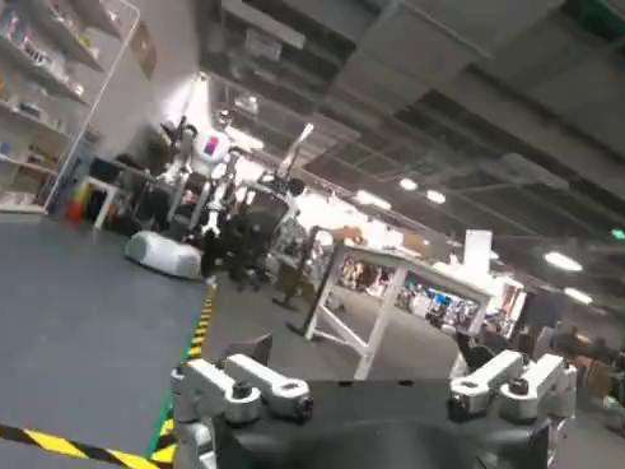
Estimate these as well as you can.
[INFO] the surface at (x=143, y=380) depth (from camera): 153 centimeters
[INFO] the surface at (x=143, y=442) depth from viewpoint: 114 centimeters
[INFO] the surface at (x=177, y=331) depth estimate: 230 centimeters
